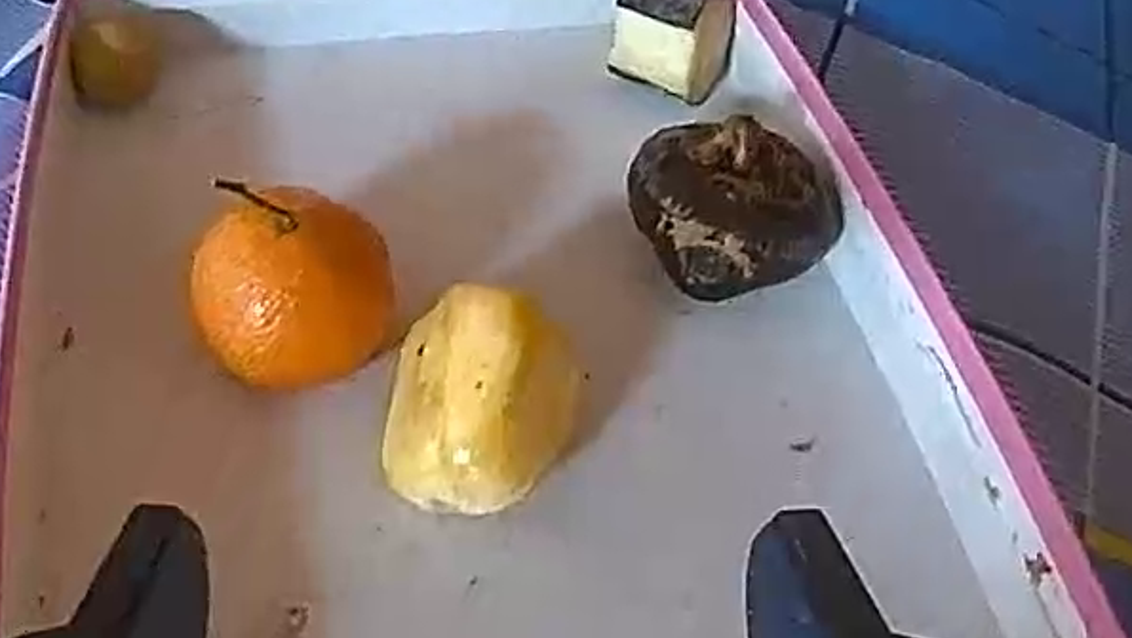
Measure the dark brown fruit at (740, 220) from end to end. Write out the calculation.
True size ≈ 4.1 cm
Endpoints: (707, 120), (763, 290)
Size in the image = √((763 - 707)² + (290 - 120)²) = 179 px
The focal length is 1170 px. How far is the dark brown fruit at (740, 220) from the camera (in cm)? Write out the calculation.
Depth = focal length · true size / size in the image = 1170 · 4.1 / 179 = 26.8 cm
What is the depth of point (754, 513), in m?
0.224
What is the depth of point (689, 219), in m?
0.256
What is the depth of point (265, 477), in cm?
22.6
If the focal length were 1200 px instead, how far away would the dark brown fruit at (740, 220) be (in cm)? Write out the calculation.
Depth = focal length · true size / size in the image = 1200 · 4.1 / 179 = 27.5 cm
